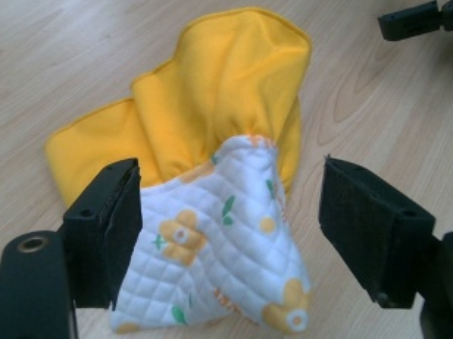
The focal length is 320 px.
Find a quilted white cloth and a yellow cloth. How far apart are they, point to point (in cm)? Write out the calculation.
Quilted white cloth: at (216, 266), depth ≈ 15.0 cm
Yellow cloth: at (216, 94), depth ≈ 16.4 cm
Difference across the image ≈ 8.4 cm
Depth difference = 16.4 - 15.0 = 1.4 cm
Distance = √(difference across the image² + depth difference²) = √(8.4² + 1.4²) = 8.5 cm
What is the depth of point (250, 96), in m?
0.154
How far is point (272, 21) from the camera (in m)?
0.170
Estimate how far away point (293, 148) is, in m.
0.222
